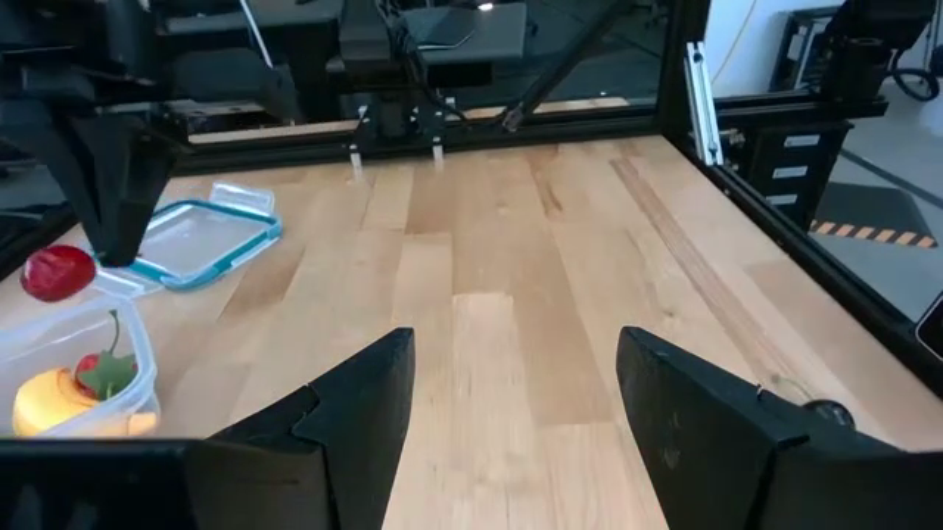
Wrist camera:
Would nudging the camera leftward bring the red pepper @ (56, 274) closer to the middle of the view?
yes

Swiping the yellow banana toward the gripper: left or right, from the camera's view?
right

